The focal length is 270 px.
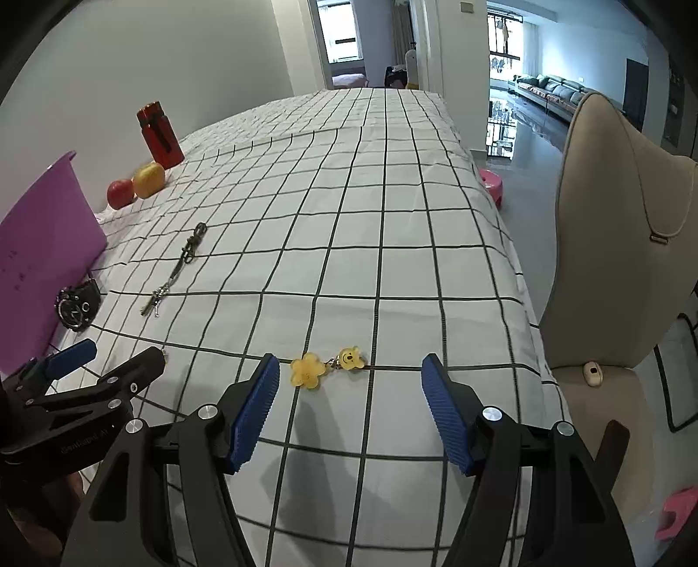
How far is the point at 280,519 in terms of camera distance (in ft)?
0.304

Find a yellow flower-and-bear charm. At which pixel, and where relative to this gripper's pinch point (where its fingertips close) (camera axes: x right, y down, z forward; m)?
(325,365), offset (-0.014, 0.001, 0.012)

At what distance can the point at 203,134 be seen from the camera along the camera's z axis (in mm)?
678

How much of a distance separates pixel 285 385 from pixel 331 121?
488 millimetres

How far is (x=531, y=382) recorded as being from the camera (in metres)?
0.117

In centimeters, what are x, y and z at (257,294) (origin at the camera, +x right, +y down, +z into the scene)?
(-6.6, -0.2, 18.2)

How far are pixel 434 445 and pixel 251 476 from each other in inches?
3.64

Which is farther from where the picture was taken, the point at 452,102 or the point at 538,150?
the point at 538,150

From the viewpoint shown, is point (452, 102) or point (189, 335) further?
point (452, 102)

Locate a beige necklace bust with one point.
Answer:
[620, 227]

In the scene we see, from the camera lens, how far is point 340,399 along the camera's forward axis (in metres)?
0.130

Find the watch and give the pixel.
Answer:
[79, 308]

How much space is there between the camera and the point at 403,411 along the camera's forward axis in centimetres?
12.1

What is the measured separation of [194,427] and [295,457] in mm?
65

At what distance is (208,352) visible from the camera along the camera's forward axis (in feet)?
0.516

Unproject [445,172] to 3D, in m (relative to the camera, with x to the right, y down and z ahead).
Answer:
(0.103, -0.134, 0.254)

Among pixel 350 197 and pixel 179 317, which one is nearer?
pixel 179 317

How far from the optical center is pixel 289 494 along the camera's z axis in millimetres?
101

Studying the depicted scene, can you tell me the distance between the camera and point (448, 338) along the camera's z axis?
0.463 feet
